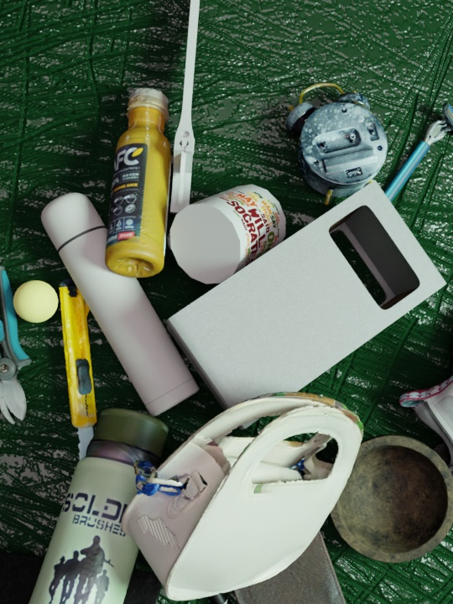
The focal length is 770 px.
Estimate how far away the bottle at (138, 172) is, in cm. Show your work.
Edge pixels: (147, 88), (134, 277)
True span across the line of sight ≈ 18.0 cm
Apparent span = √((147 - 134)² + (277 - 88)²) = 189 px
Depth = focal length · true span / apparent span = 770 · 18.0 / 189 = 73.3 cm
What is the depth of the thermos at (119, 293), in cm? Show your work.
Edge pixels: (56, 197), (176, 405)
True span across the line of sight ≈ 23.0 cm
Apparent span = √((176 - 56)² + (405 - 197)²) = 240 px
Depth = focal length · true span / apparent span = 770 · 23.0 / 240 = 73.8 cm
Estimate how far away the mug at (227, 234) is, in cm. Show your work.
Edge pixels: (177, 264), (275, 197)
True span across the line of sight ≈ 11.3 cm
Apparent span = √((275 - 177)² + (264 - 197)²) = 119 px
Depth = focal length · true span / apparent span = 770 · 11.3 / 119 = 73.1 cm
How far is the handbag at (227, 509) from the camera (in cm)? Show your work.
Edge pixels: (155, 575), (352, 412)
True span across the line of sight ≈ 21.9 cm
Apparent span = √((352 - 155)² + (575 - 412)²) = 256 px
Depth = focal length · true span / apparent span = 770 · 21.9 / 256 = 65.9 cm
